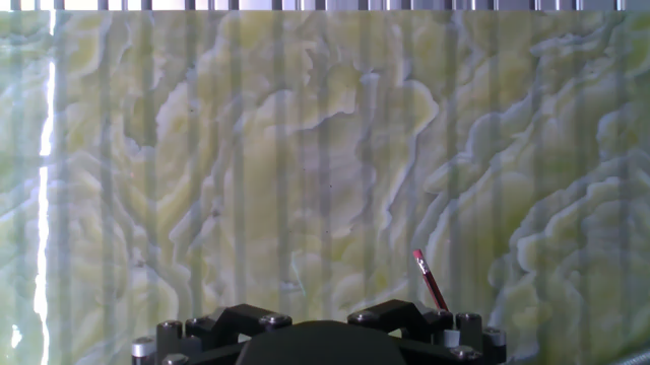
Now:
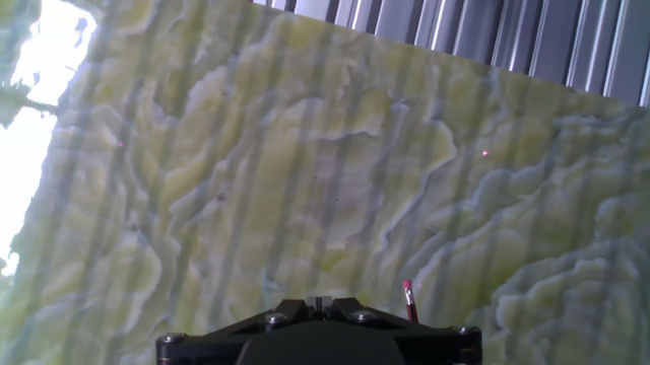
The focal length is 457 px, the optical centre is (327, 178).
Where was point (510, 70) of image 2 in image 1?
[473, 9]
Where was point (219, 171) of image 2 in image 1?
[207, 188]
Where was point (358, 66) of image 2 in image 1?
[317, 47]
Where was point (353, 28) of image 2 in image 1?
[303, 9]
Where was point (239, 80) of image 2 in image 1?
[202, 93]
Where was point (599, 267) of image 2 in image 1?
[613, 186]
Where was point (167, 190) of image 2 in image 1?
[161, 219]
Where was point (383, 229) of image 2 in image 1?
[383, 204]
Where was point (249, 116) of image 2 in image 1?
[222, 126]
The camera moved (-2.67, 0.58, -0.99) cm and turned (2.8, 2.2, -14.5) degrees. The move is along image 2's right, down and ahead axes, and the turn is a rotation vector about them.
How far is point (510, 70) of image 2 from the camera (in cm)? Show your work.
Match in image 1: (473, 9)
Lens distortion: small
Without the rotation = (473, 9) rotated by (-2.8, -2.2, 14.5) degrees = (486, 74)
Parallax in x = 486 - 510 = -24 px
Pixels from centre = 486 - 327 = 159 px
Depth = (focal length * move right - pixels from centre * move ahead) / parallax = (457 * (-2.67) - 159 * (-0.99)) / (-24) = (-1220.19 - (-157.41)) / (-24) = -1062.78 / (-24) = 44.3 cm
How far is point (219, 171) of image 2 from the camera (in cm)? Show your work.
Match in image 1: (207, 188)
Lens distortion: small
Without the rotation = (207, 188) rotated by (-2.8, -2.2, 14.5) degrees = (187, 177)
Parallax in x = 187 - 219 = -32 px
Pixels from centre = 187 - 327 = -140 px
Depth = (focal length * move right - pixels from centre * move ahead) / parallax = (457 * (-2.67) - (-140) * (-0.99)) / (-32) = (-1220.19 - 138.6) / (-32) = -1358.79 / (-32) = 42.5 cm
